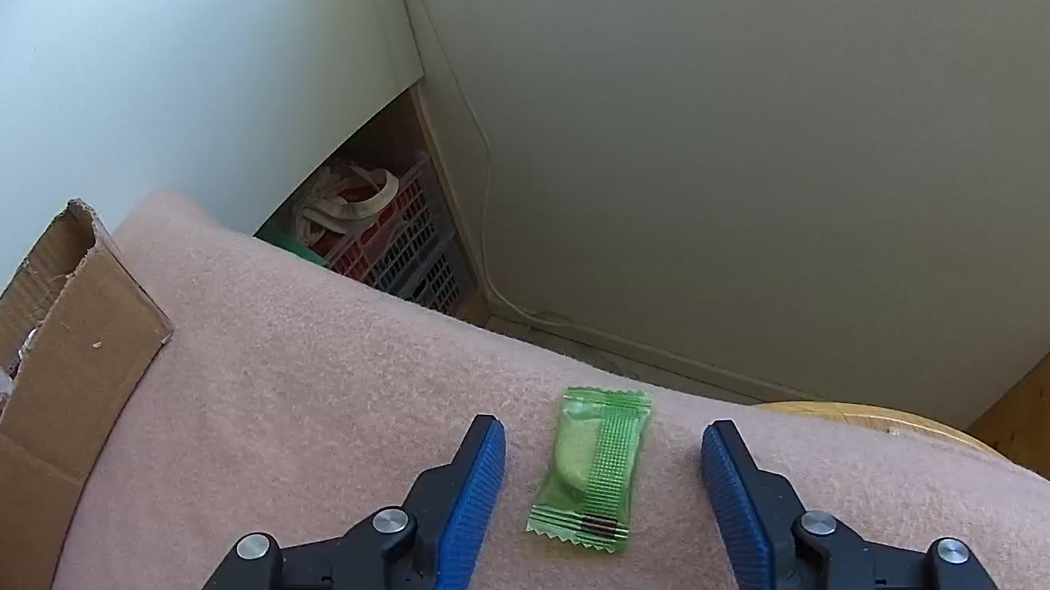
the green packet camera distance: 4.5 inches.
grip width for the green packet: 0.8 inches.
